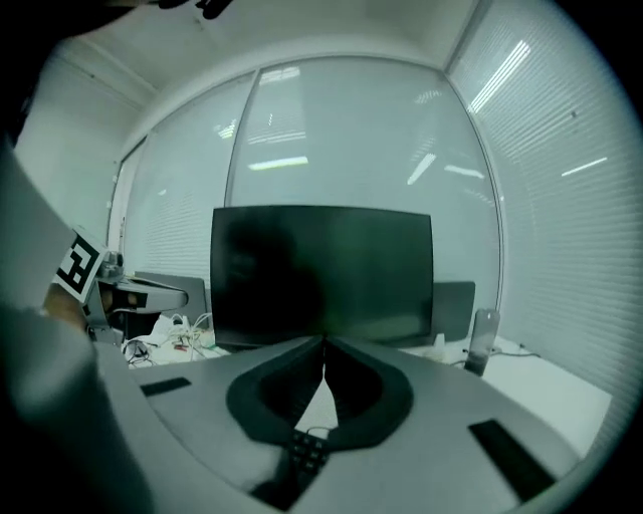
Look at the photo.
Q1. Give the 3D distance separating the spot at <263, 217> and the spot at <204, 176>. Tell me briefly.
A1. It comes to 25.0 inches.

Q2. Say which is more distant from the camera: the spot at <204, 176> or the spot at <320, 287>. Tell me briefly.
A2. The spot at <204, 176>, I'd say.

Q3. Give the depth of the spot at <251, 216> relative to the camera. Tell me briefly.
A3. About 13.8 inches.

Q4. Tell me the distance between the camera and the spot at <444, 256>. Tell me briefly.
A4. Around 19.8 inches.

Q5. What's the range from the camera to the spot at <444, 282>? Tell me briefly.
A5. Its depth is about 18.0 inches.

